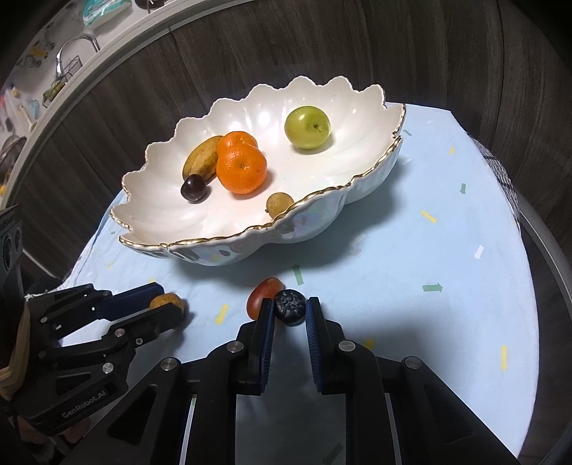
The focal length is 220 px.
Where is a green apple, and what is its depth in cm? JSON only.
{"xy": [306, 126], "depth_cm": 19.4}
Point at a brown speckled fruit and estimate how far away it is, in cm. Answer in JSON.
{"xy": [169, 297], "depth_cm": 14.1}
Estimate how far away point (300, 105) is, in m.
0.248
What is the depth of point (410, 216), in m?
0.151
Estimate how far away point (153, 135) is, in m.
0.439
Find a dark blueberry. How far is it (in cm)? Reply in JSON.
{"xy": [289, 302], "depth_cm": 12.4}
